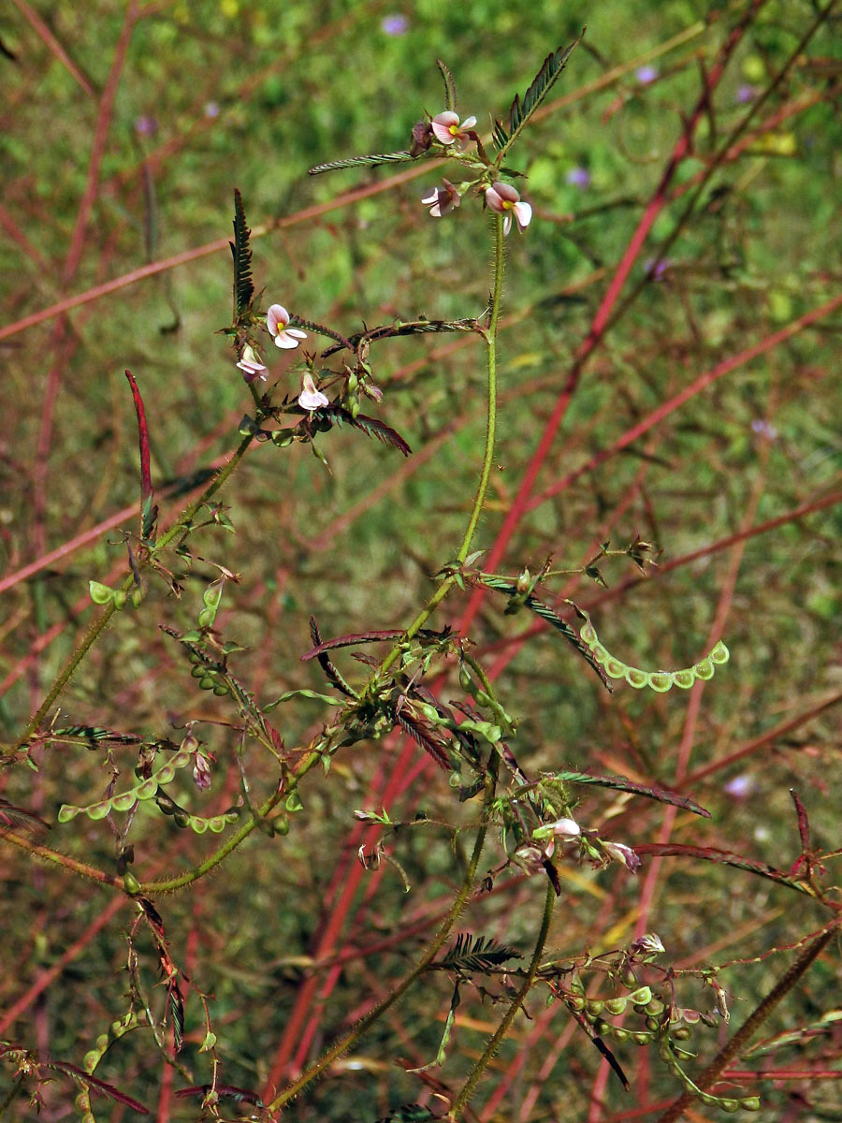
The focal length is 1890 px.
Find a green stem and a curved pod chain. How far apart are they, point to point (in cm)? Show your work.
Green stem: pixel (487, 444), depth ≈ 36.6 cm
Curved pod chain: pixel (651, 675), depth ≈ 37.4 cm
Offset across the image ≈ 5.6 cm
Depth offset = 37.4 − 36.6 = 0.8 cm
Straight-line distance = √(offset across the image² + depth offset²) = √(5.6² + 0.8²) = 5.7 cm
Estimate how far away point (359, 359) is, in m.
0.368
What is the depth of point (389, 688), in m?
0.380
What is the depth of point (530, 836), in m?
0.358
